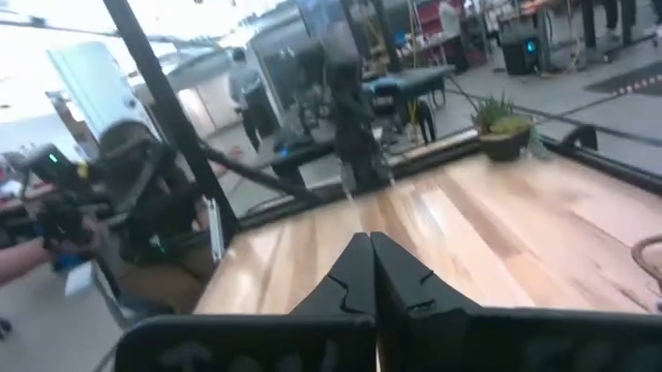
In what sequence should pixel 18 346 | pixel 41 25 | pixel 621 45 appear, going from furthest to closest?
pixel 621 45 → pixel 41 25 → pixel 18 346

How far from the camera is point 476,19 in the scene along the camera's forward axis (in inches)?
188.57

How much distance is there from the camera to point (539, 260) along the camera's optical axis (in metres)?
0.41

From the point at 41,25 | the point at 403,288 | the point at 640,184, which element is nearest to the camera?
the point at 403,288

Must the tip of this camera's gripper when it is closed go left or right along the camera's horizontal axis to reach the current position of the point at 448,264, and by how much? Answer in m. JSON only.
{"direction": "right", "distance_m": 0.151}

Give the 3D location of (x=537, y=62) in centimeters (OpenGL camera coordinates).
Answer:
(282.3, 173.2, -457.6)

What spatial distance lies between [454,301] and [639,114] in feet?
11.44

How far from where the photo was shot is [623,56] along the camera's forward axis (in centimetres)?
398.0

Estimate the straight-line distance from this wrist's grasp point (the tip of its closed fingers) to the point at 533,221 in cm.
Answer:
47.1

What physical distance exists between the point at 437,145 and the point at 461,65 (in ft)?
15.87

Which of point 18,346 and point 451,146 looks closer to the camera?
point 451,146

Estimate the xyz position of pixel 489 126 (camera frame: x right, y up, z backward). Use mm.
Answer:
(328, 128, -696)

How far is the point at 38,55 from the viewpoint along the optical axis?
11.317 ft

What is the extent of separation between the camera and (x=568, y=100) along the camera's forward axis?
3386mm

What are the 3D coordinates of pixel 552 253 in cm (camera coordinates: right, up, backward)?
(27.6, -8.3, -41.7)

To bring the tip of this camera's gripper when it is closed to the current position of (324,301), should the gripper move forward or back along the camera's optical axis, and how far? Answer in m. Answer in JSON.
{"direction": "back", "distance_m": 0.046}

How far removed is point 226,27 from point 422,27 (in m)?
2.70

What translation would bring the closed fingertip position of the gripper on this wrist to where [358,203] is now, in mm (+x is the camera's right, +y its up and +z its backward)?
(48, -16, -656)

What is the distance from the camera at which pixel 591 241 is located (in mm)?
411

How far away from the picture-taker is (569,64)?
4329 millimetres

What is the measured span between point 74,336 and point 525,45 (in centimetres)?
589.0

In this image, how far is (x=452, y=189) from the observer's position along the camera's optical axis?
0.66 meters

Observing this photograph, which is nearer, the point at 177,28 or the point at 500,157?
the point at 500,157

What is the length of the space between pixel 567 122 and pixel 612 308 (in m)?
3.23

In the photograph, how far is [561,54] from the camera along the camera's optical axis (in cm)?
463.1

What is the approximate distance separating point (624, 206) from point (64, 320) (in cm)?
370.9

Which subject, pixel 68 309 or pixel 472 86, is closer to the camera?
pixel 68 309
